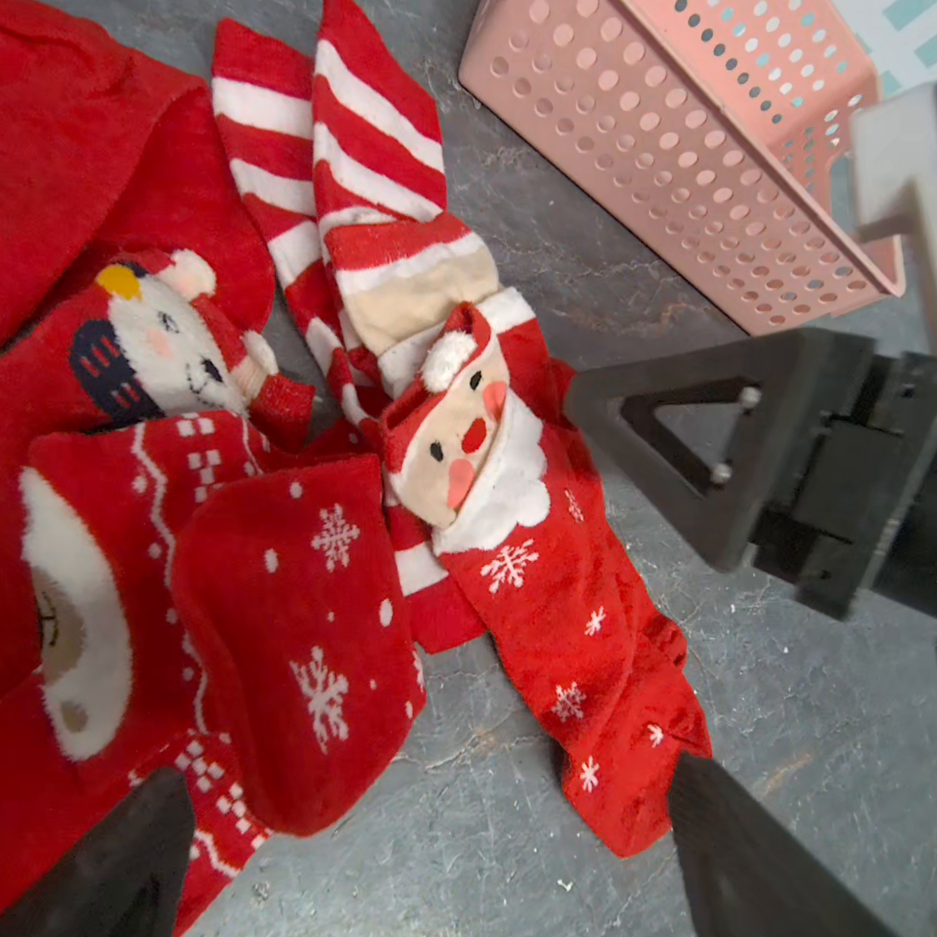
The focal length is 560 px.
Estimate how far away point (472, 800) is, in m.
0.214
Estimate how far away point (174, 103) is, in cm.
20.3
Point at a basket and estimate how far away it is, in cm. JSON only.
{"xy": [688, 106], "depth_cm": 26.9}
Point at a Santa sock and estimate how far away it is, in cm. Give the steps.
Pixel: (488, 470)
Edges: (434, 345), (664, 831)
Size in pixels = sqrt((664 - 434)**2 + (831 - 345)**2) = 538 px
True size ~ 21.9 cm
Depth = focal length * true size / size in pixels = 560 * 21.9 / 538 = 22.8 cm
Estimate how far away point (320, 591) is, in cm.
15.1
